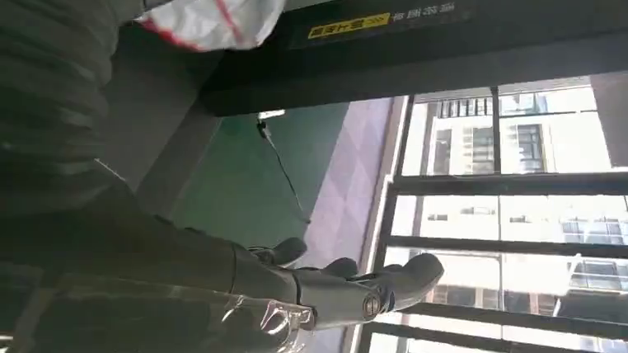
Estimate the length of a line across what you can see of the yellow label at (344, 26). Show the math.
Physical size ≈ 9.4 cm
Edges: (308, 34), (389, 18)
Size in the image = sqrt((389 - 308)^2 + (34 - 18)^2) = 83 px
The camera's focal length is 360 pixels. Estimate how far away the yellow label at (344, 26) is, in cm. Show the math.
Distance from the camera = focal length * physical size / size in the image = 360 * 9.4 / 83 = 40.8 cm
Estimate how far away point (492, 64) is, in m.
0.30
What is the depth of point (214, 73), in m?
0.42
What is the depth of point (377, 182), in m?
3.10
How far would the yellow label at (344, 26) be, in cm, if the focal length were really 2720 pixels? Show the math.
Distance from the camera = focal length * physical size / size in the image = 2720 * 9.4 / 83 = 308.0 cm
